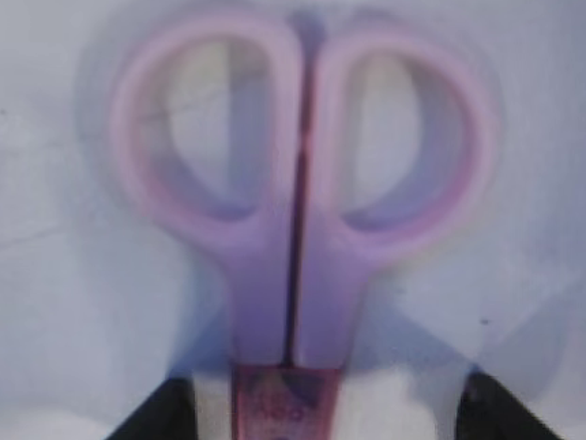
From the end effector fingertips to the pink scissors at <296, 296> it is 1.0 inches.
